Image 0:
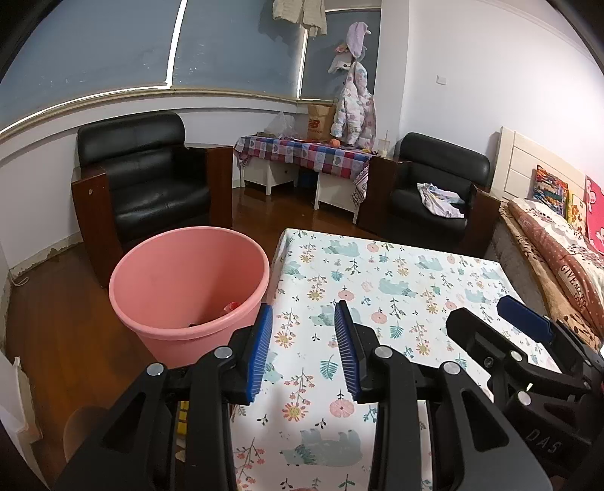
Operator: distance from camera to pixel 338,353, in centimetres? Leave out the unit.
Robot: 23.6
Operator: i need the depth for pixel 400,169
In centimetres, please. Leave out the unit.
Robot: 139.5
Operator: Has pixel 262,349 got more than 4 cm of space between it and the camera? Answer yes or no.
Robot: yes
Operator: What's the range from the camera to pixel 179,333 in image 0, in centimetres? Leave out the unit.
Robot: 18.6
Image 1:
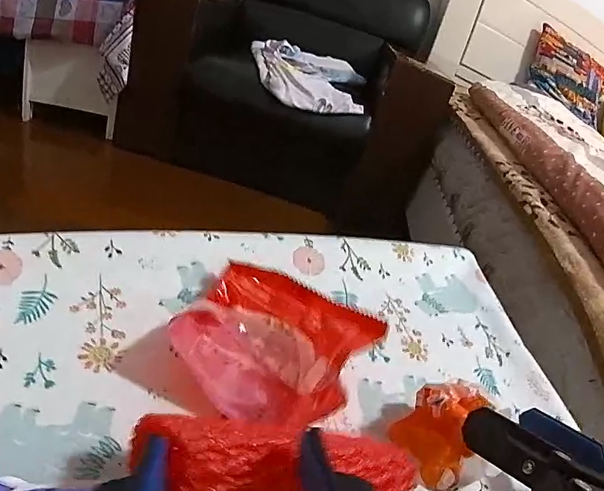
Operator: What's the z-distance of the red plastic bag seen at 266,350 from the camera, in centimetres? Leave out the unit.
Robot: 19.8
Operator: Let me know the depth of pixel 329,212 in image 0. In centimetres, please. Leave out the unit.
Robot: 186.7
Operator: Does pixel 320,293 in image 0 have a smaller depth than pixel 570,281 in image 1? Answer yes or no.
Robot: yes
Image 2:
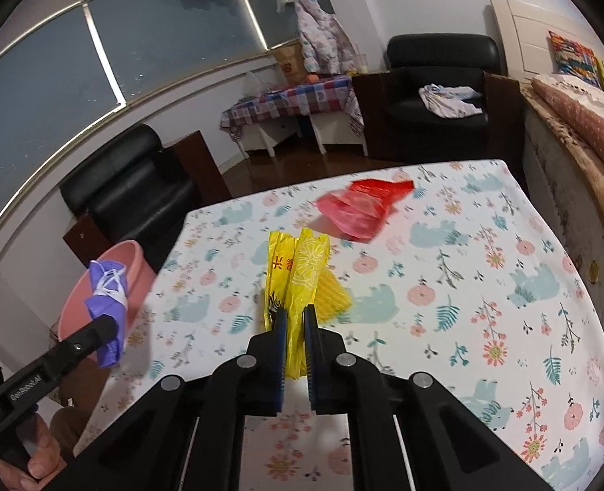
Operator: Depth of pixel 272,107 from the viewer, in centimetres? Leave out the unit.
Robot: 159.1
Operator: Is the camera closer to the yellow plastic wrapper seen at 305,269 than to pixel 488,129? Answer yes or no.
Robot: yes
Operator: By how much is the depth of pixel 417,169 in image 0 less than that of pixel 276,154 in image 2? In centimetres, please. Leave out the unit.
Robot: 41.3
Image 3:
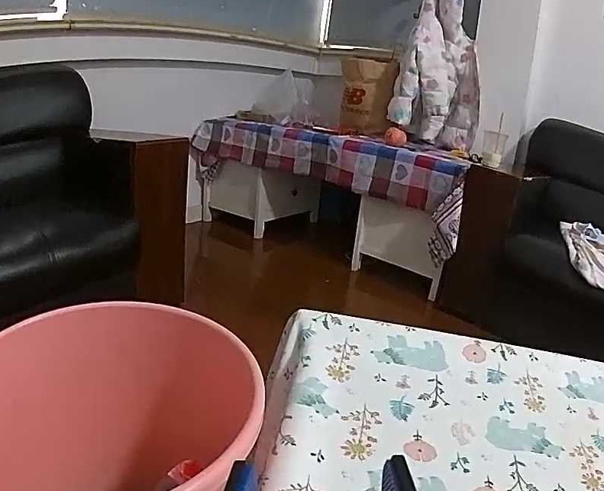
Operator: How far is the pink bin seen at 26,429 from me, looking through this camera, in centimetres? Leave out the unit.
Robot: 31.4
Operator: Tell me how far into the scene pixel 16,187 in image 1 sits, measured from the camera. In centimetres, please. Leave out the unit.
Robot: 106.1
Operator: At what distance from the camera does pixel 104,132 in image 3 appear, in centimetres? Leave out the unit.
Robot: 147.2
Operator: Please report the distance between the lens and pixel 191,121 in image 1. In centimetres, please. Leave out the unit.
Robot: 126.7
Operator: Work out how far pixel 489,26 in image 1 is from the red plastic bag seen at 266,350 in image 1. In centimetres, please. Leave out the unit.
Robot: 180.2
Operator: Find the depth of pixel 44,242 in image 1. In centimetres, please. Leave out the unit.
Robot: 21.7
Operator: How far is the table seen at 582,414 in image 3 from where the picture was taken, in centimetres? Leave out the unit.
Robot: 33.9
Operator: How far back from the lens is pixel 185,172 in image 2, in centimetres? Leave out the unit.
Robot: 114.2
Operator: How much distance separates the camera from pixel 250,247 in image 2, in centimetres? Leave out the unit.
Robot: 29.8
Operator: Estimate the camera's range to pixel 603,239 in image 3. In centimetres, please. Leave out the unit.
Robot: 137.4
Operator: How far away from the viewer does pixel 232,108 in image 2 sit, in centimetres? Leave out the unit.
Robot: 185.0
